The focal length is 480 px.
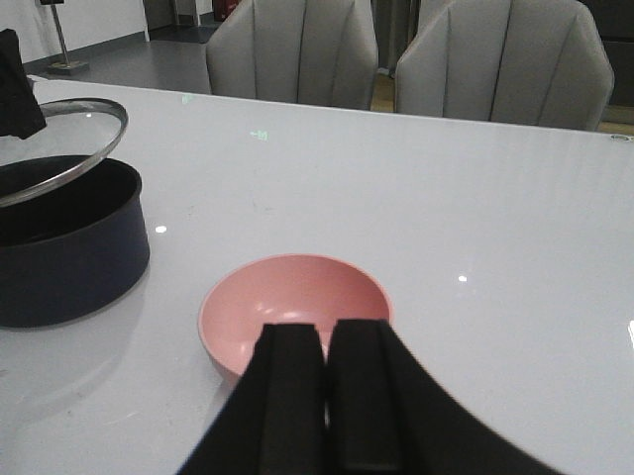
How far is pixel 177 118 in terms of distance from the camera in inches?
34.08

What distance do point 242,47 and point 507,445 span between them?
4.247 feet

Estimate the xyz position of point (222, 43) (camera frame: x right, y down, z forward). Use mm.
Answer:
(-248, -462, 1223)

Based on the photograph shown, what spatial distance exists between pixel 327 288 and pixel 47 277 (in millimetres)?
222

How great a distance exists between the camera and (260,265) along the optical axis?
0.396m

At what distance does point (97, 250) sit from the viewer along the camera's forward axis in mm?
399

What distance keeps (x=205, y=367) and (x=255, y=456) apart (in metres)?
0.324

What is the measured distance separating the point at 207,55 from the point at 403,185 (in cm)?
81.7

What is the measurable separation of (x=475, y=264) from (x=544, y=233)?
107 mm

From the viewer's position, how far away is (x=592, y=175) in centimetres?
65.1

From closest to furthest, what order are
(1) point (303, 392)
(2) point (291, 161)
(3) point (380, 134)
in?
(1) point (303, 392) → (2) point (291, 161) → (3) point (380, 134)

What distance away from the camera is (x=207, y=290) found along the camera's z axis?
455 mm

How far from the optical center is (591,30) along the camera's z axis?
1025 mm

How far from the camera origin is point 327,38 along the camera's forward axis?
122.5 centimetres

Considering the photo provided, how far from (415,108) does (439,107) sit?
0.065 m

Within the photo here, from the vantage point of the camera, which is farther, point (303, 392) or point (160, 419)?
point (160, 419)

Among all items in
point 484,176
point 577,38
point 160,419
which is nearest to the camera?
point 160,419

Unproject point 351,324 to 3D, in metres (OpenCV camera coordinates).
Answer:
(0.007, 0.022, 0.112)

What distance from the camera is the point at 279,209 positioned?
1.917ft

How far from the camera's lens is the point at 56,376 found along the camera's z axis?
14.52 inches

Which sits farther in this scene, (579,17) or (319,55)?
(319,55)

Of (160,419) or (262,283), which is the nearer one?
(160,419)

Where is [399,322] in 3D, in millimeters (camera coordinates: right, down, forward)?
(67, 81, 415)
